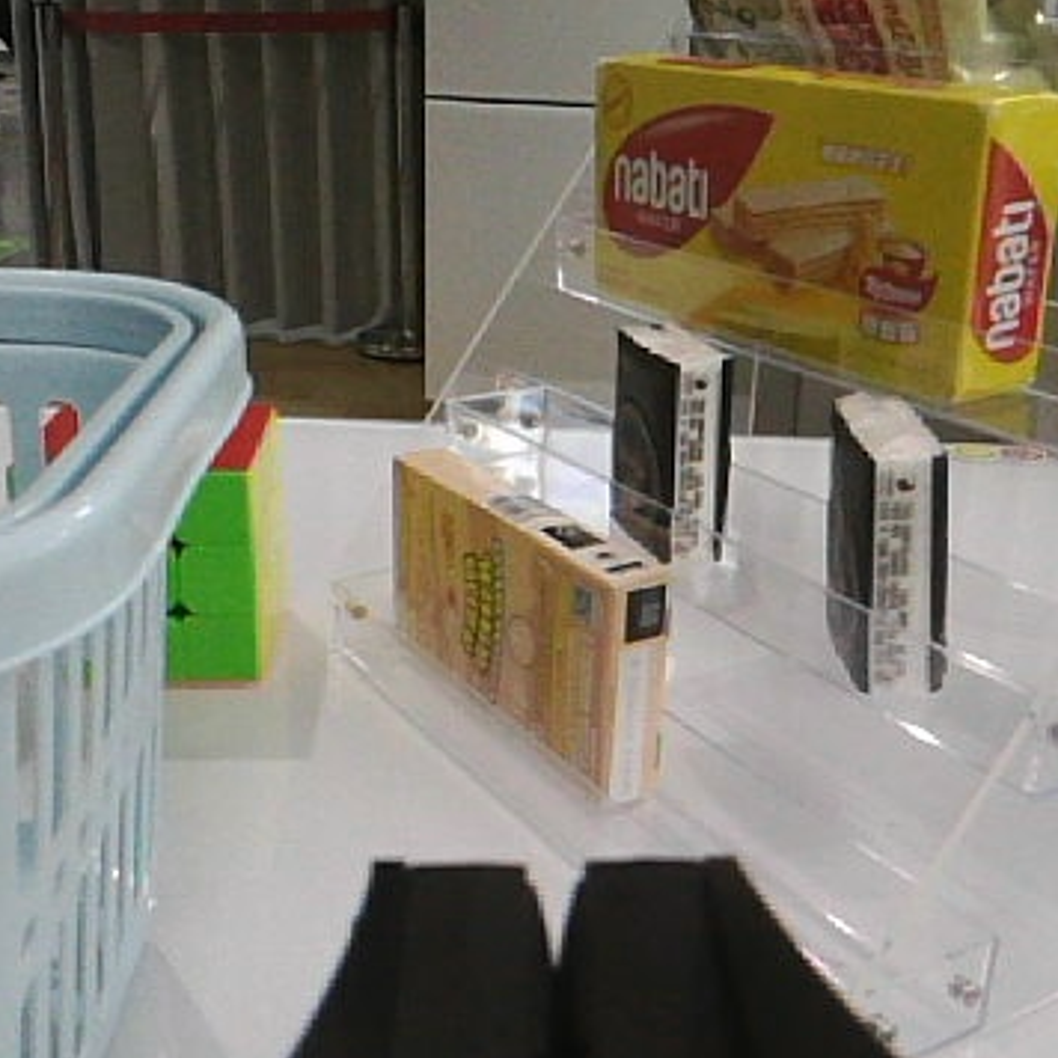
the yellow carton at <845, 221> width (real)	9.3 cm
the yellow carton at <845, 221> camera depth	47.4 cm
